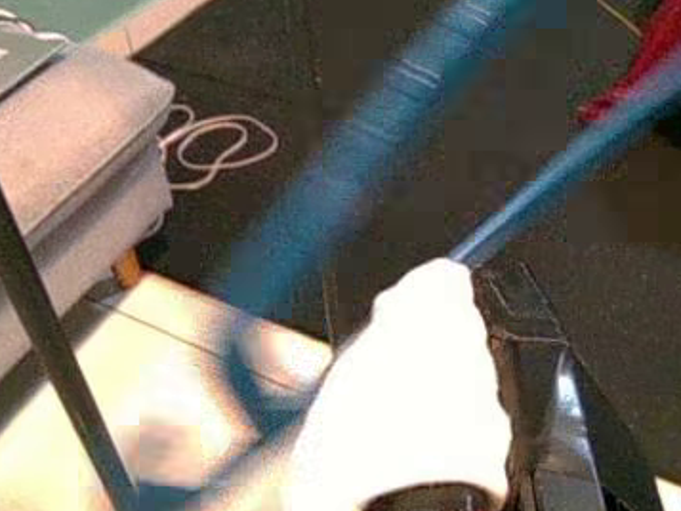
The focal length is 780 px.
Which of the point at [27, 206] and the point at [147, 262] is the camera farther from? The point at [147, 262].
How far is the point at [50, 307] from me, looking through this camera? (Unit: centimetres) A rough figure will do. Roughly 44 cm from the viewpoint.
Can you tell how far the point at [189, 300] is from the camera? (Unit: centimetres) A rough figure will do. The depth is 116 cm.
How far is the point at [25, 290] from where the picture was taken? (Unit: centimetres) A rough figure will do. 42 cm or so.
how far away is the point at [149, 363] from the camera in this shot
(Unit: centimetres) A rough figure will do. 109 cm, roughly.
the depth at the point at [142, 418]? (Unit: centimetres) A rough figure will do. It's 103 cm away.
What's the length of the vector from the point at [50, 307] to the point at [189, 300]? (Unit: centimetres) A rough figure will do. Looks like 72 cm.
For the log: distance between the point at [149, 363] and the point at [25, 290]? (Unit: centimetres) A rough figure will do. ~69 cm
